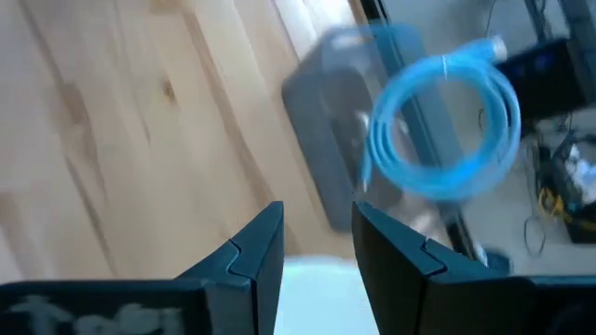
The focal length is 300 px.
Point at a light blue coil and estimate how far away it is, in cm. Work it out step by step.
Position in the image: (456, 181)
Endpoints: (371, 119), (520, 119)
Apparent span = 520 − 371 = 149 px
Actual span ≈ 14.1 cm
Distance from the camera = focal length × actual span ÷ apparent span = 300 × 14.1 ÷ 149 = 28.4 cm
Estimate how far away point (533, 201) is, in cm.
240.8
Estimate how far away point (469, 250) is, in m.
0.41
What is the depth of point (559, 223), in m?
2.56
